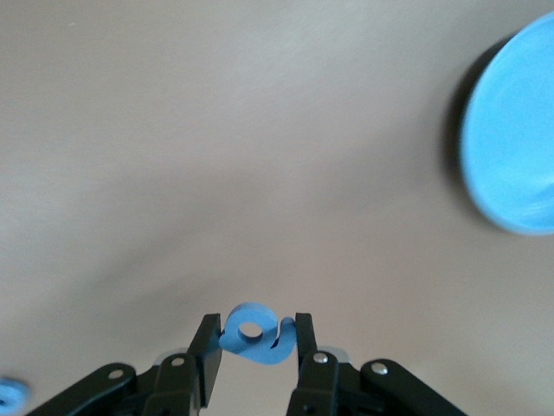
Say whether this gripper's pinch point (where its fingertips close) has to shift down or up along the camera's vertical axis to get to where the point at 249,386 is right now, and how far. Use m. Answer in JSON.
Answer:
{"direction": "down", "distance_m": 0.124}

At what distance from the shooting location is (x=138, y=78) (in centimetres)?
26.3

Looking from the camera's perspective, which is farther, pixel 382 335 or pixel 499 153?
pixel 382 335

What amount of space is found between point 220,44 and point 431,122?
0.654 feet

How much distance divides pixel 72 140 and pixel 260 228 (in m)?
0.17

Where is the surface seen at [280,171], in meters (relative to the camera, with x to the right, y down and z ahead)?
(0.001, -0.034, 0.298)

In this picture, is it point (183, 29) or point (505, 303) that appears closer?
point (183, 29)

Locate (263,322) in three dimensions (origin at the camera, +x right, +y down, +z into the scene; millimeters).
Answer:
(-7, 51, 150)

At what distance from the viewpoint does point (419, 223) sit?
1.083 feet

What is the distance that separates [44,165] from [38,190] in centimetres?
2.2

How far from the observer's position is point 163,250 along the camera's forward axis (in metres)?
0.30

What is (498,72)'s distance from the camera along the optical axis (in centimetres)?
29.8

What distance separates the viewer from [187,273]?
0.31 metres

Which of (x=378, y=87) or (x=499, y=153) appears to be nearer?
(x=378, y=87)

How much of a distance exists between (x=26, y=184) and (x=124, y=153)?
8.1cm

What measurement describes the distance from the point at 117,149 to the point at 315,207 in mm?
177

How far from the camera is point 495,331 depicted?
0.38 meters

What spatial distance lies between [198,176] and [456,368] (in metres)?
0.36

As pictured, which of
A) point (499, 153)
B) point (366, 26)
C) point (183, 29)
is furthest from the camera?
point (499, 153)

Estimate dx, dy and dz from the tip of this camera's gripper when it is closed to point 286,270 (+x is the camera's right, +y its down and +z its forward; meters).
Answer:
(0.018, -0.001, 0.156)

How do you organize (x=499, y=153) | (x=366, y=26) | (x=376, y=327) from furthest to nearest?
(x=376, y=327) → (x=499, y=153) → (x=366, y=26)

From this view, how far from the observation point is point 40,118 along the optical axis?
0.847ft

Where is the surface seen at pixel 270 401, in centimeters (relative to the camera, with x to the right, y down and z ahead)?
(-0.9, 20.3, 35.2)

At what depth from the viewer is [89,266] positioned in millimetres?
291

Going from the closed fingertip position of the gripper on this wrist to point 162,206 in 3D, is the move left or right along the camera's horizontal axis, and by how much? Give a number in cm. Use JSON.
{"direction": "left", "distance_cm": 9.0}

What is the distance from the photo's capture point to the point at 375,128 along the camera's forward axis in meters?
0.30

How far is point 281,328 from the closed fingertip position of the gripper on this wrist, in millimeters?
16
